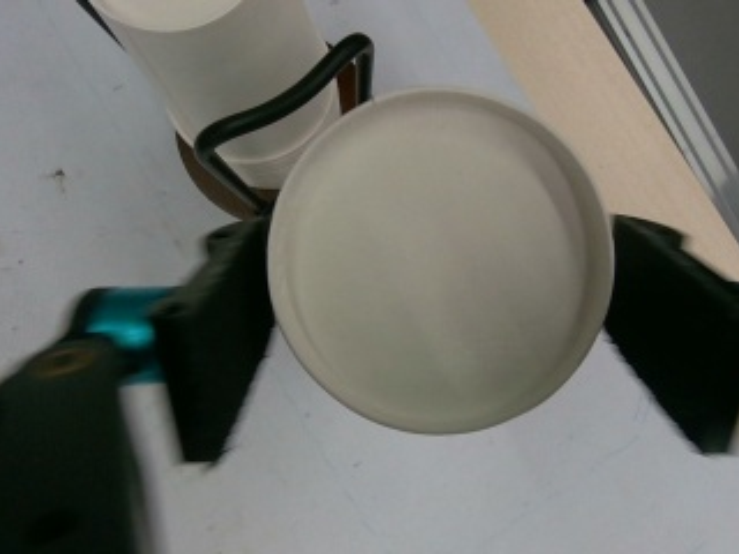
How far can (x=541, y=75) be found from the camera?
30.6cm

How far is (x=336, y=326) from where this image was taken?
0.094m

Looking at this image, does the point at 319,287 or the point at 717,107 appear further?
the point at 717,107

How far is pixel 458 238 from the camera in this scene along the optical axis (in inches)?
3.70

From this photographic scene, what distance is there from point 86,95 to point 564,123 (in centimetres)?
27.8

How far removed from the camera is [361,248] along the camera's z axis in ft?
0.311

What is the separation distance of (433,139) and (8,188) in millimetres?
283

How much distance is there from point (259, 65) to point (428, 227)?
9.6 centimetres

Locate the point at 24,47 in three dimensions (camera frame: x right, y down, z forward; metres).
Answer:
(-0.191, -0.128, 0.287)

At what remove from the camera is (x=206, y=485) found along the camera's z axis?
27.5 cm

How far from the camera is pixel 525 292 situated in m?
0.092

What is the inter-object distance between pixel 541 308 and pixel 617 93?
276 mm

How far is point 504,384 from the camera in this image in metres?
0.092

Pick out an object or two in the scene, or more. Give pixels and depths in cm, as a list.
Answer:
- top cup (439, 261): 9.4 cm

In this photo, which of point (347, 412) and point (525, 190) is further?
point (347, 412)

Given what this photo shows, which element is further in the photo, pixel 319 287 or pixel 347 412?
pixel 347 412

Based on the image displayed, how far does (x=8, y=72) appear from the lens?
28.7 centimetres

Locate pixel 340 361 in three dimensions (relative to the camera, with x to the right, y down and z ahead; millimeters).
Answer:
(-5, 16, 94)
